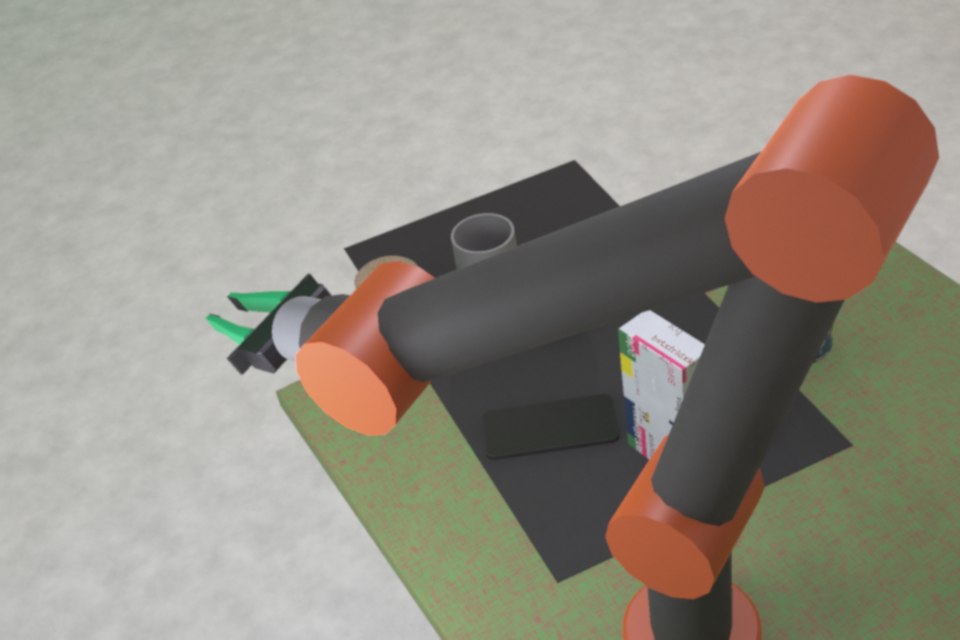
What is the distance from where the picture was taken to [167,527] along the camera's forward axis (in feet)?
7.79

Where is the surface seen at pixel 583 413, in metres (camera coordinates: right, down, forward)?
(0.112, 0.101, 1.412)

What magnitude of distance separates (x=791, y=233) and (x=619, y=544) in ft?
1.26

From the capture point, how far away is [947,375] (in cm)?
139.3

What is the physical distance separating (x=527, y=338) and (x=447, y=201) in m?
2.12

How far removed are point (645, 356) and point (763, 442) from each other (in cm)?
33.4

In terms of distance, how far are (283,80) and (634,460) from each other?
7.870ft

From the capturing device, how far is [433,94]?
3.36 metres

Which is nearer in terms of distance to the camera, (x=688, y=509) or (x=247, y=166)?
(x=688, y=509)

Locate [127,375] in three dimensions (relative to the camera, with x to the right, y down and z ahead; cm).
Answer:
(-73.1, 11.5, 270.2)

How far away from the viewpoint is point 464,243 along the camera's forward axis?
156.7 cm

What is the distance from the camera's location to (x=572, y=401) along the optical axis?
1.43m

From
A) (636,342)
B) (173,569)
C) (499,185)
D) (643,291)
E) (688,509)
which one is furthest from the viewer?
(499,185)

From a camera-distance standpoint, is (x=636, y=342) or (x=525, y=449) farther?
(x=525, y=449)

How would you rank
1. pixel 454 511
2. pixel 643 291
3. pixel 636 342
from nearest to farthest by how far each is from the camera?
pixel 643 291, pixel 636 342, pixel 454 511

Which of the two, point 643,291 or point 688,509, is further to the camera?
point 688,509

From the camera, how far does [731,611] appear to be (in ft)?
3.73

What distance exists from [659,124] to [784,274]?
2401mm

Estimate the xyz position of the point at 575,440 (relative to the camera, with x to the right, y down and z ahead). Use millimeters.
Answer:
(101, 128, 1384)

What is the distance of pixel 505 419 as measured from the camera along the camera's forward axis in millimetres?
1421

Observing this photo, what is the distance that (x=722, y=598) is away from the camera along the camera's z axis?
1.10 metres

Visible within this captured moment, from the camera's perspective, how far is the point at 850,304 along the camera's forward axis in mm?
1495

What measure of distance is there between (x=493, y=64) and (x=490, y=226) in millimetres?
1950
